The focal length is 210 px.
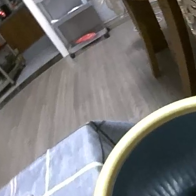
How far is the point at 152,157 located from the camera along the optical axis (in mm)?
292

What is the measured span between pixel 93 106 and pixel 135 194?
671mm

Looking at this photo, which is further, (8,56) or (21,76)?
(8,56)

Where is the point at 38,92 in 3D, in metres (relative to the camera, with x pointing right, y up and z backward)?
(-0.457, 0.058, -1.563)

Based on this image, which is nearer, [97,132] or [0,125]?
[97,132]

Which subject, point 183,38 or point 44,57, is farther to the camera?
point 44,57

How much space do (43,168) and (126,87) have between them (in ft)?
1.871

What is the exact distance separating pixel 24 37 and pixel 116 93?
3066mm

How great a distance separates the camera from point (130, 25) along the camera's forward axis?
1539 mm

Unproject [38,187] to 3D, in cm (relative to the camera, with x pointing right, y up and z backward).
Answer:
(-12.9, -16.7, -38.2)

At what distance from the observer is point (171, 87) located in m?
0.740

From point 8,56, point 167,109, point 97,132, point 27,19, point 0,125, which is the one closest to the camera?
point 167,109

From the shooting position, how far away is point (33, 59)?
272.7cm

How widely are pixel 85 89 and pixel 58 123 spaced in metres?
0.227

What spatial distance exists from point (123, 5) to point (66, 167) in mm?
838

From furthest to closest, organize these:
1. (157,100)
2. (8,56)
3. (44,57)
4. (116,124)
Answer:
(8,56), (44,57), (157,100), (116,124)

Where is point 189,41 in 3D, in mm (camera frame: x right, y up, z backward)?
(196, 136, -436)

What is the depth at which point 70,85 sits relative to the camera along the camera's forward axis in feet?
4.137

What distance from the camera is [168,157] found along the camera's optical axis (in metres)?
0.303

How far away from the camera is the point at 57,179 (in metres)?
0.361

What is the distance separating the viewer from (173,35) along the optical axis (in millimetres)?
443

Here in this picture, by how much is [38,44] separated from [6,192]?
3094 mm

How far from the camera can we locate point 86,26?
5.428 ft
